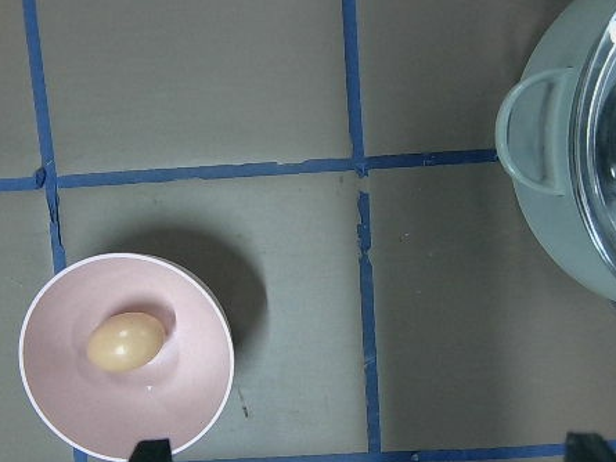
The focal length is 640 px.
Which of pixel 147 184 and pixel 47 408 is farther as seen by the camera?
pixel 147 184

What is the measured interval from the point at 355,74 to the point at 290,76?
0.049m

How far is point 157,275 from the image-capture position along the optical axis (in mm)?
488

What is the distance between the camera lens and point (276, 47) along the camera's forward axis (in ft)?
1.570

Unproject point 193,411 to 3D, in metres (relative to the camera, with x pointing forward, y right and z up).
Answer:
(0.473, -0.084, -0.132)

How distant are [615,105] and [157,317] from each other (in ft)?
1.213

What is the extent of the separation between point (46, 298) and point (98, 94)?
157 millimetres

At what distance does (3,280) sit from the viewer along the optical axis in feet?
1.675

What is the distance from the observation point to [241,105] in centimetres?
48.6

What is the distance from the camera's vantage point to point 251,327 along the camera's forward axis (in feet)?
1.673

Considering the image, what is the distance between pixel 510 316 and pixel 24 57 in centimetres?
42.2

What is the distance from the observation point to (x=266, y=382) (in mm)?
516

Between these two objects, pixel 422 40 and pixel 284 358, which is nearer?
pixel 422 40

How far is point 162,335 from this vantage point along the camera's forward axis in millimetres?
485

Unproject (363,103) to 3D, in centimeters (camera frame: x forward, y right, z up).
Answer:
(48.2, 4.2, 9.7)

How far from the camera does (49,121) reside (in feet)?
1.613

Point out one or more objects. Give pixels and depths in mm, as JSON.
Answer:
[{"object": "egg", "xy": [126, 340], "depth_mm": 472}, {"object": "pot", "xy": [551, 206], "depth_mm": 396}]
